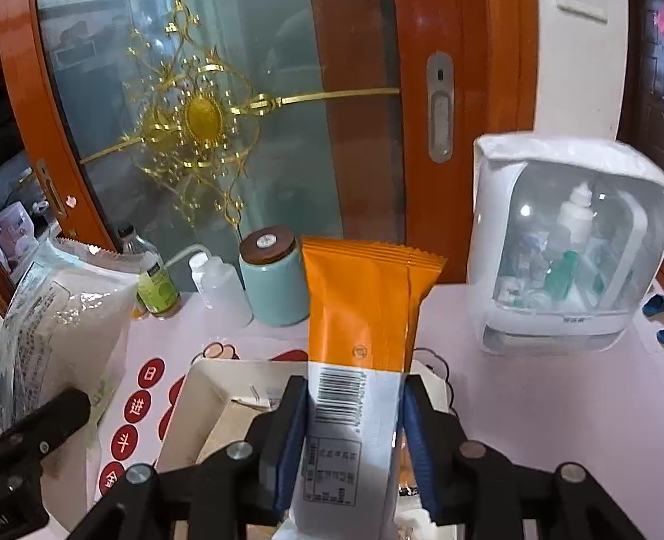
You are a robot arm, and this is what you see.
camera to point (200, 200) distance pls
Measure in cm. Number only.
57.9
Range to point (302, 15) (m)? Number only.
0.375
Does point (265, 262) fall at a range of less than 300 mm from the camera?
no
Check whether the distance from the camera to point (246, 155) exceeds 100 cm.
no
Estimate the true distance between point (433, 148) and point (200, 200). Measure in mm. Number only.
404
